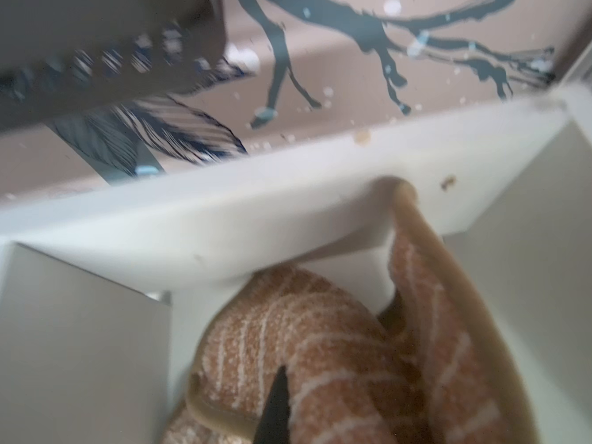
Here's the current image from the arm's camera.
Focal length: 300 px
(1) What's the camera's distance to the spot at pixel (448,9)?
[A] 12.6 inches [B] 2.9 inches [C] 6.1 inches
Solution: A
(2) What's the camera's distance to the spot at pixel (188,241)?
[A] 4.3 inches [B] 2.7 inches [C] 1.7 inches
Solution: A
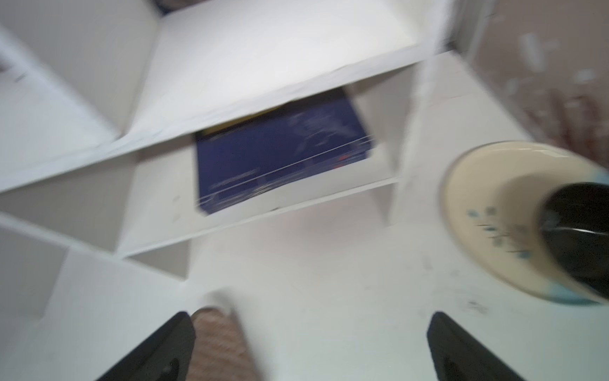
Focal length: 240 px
(3) What's the camera's distance to the spot at pixel (585,329)?
[A] 15.2 inches [B] 9.7 inches
Solution: B
(4) What's the camera's distance to the spot at pixel (54,110)?
[A] 3.2 inches [B] 5.9 inches [C] 1.7 inches
Solution: B
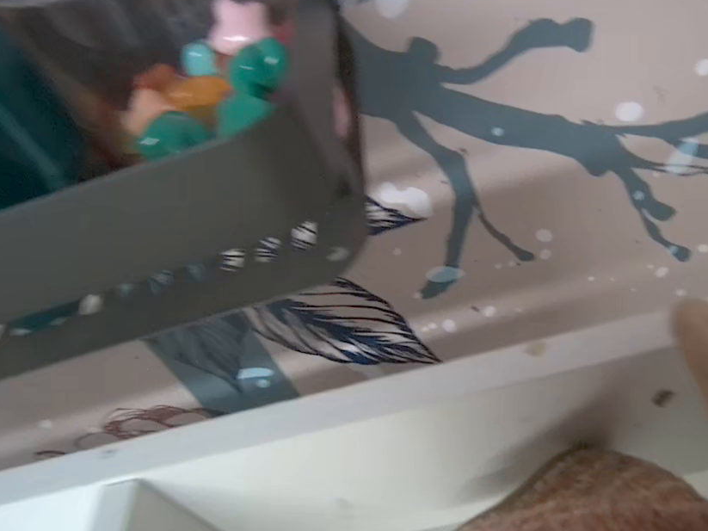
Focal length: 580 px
(5) What's the camera's distance to the spot at pixel (437,51)?
[A] 14.0 inches [B] 20.7 inches
Solution: A
(6) What's the camera's distance to the spot at pixel (637,276)?
[A] 3.6 inches [B] 10.9 inches [C] 19.0 inches [D] 6.3 inches
Solution: C
